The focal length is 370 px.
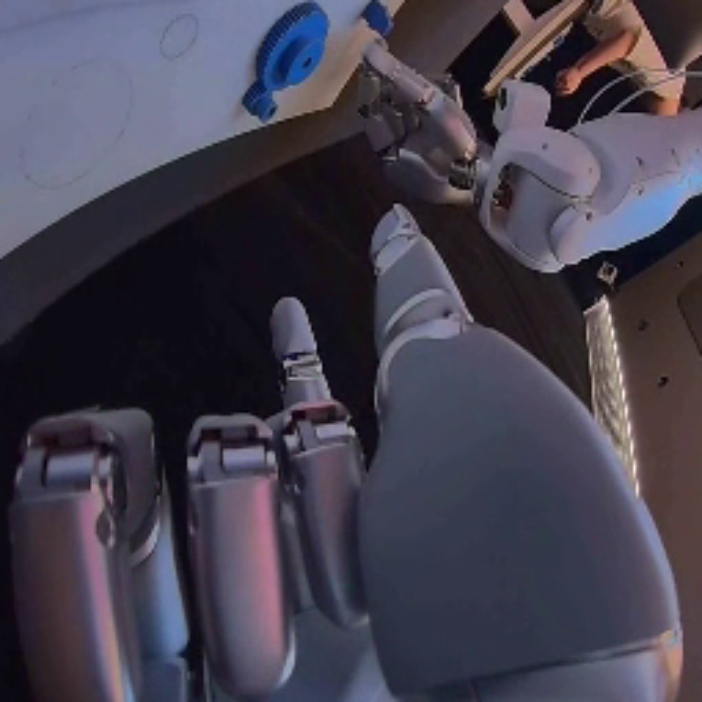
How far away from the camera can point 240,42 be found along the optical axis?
0.201m

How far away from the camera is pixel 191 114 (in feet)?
0.716

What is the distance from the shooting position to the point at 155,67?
0.162 metres

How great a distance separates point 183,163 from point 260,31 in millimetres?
106

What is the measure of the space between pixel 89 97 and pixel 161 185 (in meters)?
0.127

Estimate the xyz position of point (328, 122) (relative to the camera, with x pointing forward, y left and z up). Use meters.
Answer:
(0.457, 0.032, 0.241)

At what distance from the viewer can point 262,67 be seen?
227 millimetres

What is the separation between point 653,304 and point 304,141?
2.320 metres

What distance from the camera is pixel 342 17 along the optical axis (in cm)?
26.2

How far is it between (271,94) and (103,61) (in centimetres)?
14.4

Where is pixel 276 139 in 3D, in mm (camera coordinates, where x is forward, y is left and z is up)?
(375, 82, 183)

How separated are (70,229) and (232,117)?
0.444ft

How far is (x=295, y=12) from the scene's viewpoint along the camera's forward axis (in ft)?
0.689

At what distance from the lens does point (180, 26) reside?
15.4 centimetres

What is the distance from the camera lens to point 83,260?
0.778ft

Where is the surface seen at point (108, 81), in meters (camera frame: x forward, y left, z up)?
(0.142, 0.119, 0.104)

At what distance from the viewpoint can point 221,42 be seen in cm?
18.8
